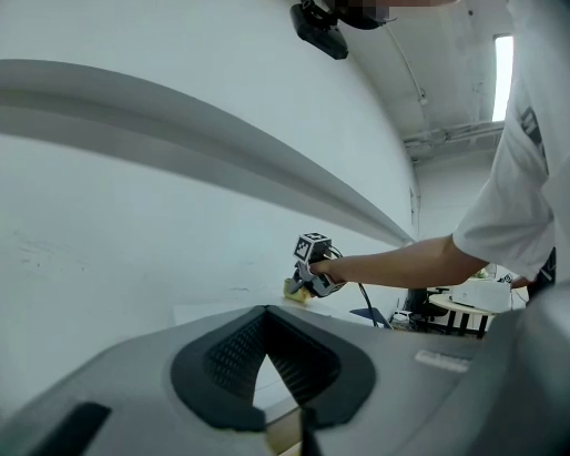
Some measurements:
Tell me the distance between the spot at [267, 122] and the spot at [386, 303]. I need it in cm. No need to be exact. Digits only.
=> 214
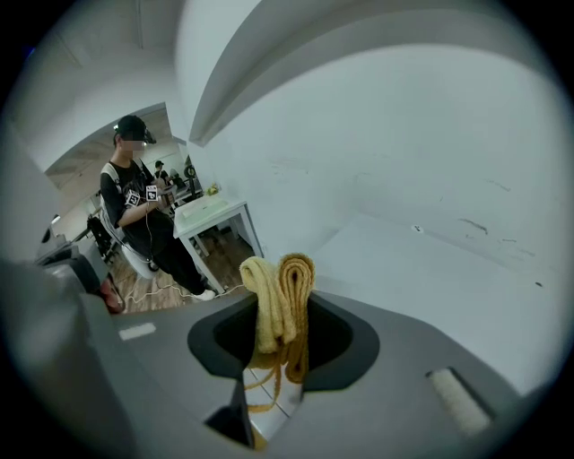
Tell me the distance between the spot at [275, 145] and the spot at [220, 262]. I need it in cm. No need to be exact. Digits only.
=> 162
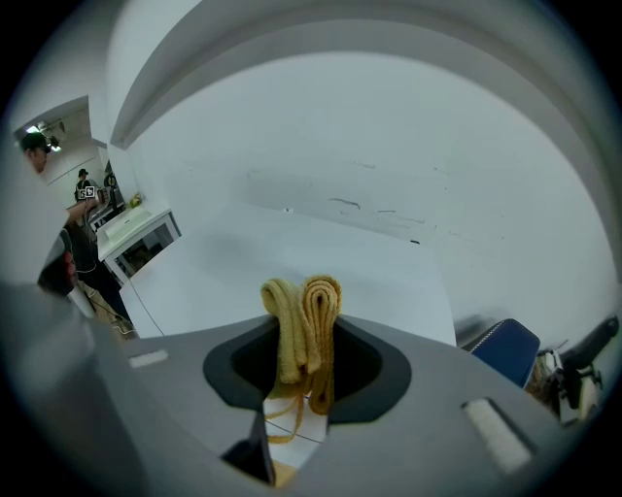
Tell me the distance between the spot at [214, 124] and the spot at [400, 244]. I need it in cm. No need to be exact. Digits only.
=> 62
